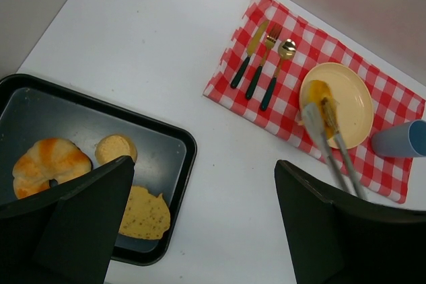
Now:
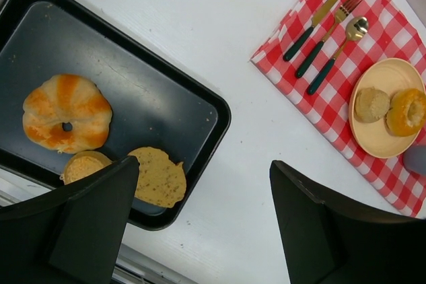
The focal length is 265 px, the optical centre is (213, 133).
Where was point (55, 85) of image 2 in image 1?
[37, 148]
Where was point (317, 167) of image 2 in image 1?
hidden
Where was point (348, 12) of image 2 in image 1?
[275, 39]
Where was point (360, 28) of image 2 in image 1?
[289, 48]
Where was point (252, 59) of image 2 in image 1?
[204, 93]
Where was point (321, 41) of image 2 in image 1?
[259, 66]
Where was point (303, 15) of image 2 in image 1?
[238, 49]
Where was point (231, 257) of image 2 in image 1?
[234, 280]
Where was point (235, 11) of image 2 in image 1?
[180, 60]
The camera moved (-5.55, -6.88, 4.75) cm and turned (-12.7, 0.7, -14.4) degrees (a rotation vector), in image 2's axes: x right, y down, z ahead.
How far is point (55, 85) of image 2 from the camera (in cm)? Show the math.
In image 1: (37, 148)
Lens distortion: small
Corrected for the turn = (37, 148) rotated by (12.7, -0.7, 14.4) degrees = (36, 42)
Shift in y = 42 - 85 = -43 px
Pixels from centre = 42 - 133 = -91 px
Depth = (focal length * move down - pixels from centre * move ahead) / shift = (265 * (-6.88) - (-91) * 4.75) / (-43) = (-1823.2 - (-432.25)) / (-43) = -1390.95 / (-43) = 32.3 cm
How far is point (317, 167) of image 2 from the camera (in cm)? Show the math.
In image 1: hidden, so can't triangulate
Estimated depth ~ 51.7 cm
